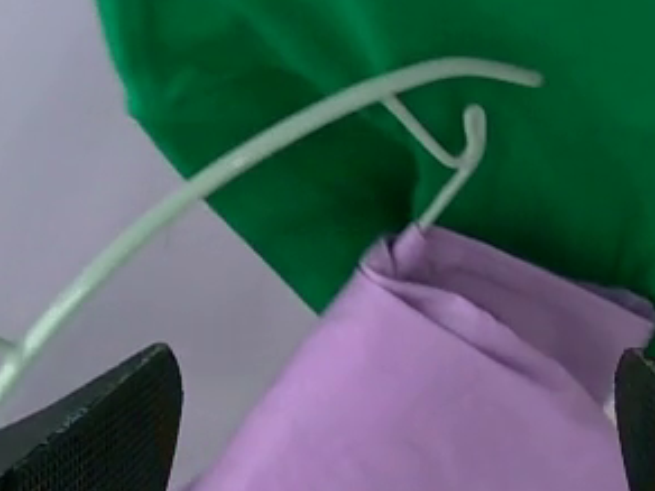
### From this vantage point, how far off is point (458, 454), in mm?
I'd say 397 millimeters.

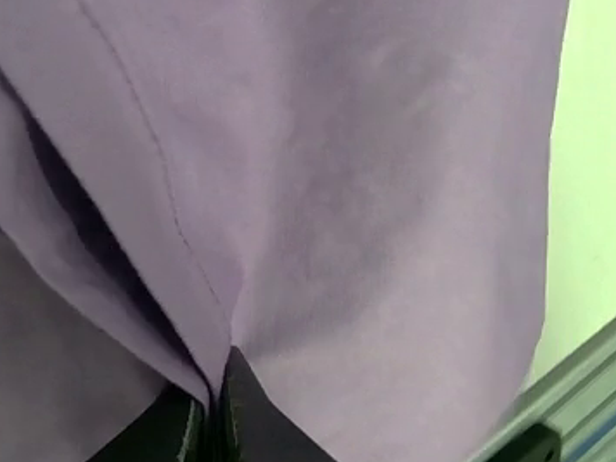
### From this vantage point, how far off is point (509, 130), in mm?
I'd say 216 millimeters.

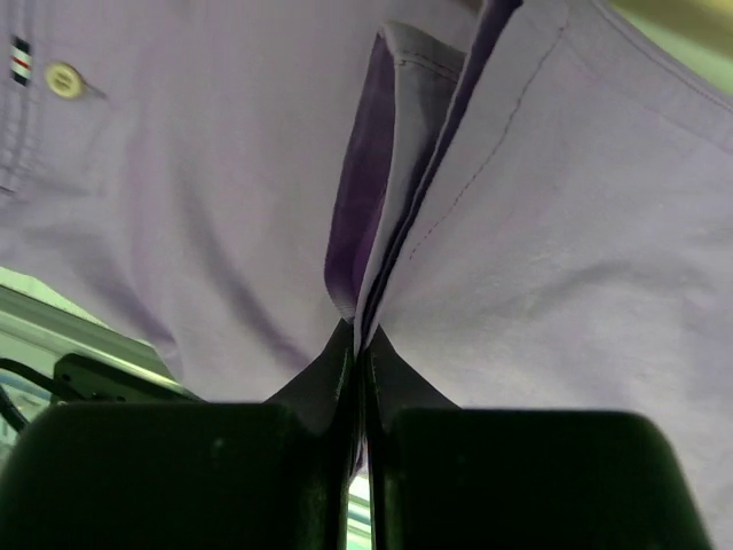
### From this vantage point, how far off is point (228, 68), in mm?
I'd say 196 millimeters.

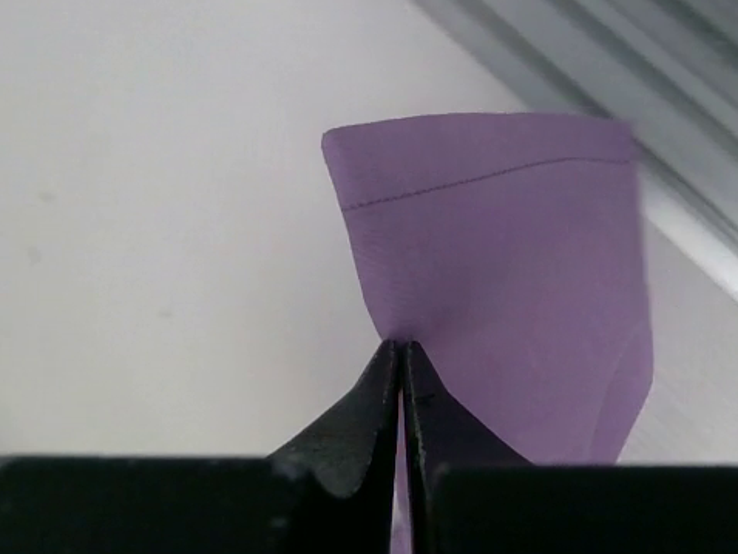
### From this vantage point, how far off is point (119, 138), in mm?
I'd say 415 millimeters.

